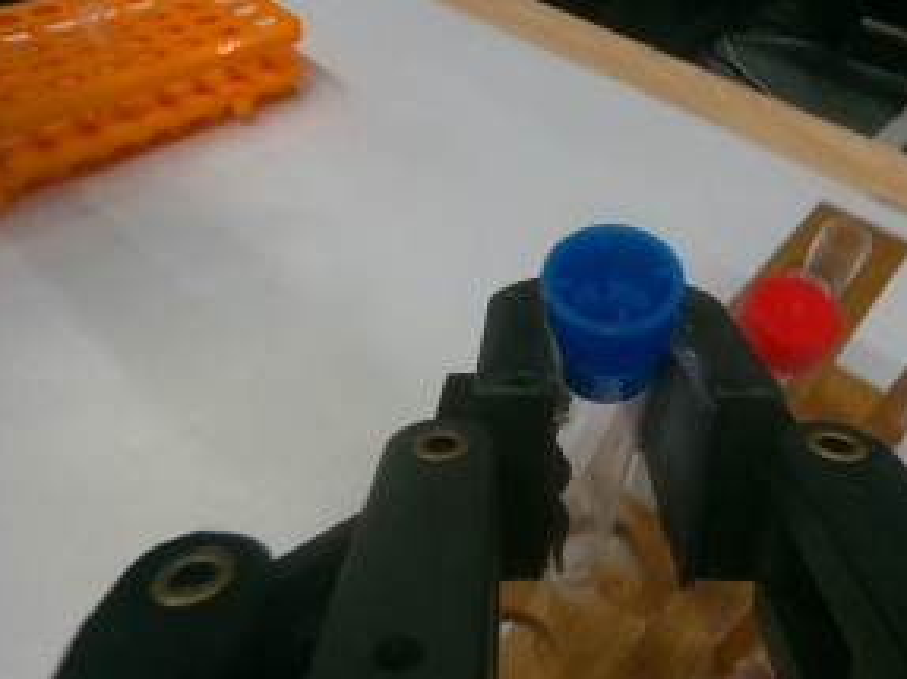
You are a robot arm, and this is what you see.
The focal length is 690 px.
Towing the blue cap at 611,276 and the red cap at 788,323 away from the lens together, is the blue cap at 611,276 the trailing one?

yes

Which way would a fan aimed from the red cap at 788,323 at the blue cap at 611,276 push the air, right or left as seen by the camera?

left

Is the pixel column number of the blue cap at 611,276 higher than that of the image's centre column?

yes

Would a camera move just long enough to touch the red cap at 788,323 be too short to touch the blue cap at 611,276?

no

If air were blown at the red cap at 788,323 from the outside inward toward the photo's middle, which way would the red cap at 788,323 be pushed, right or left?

left

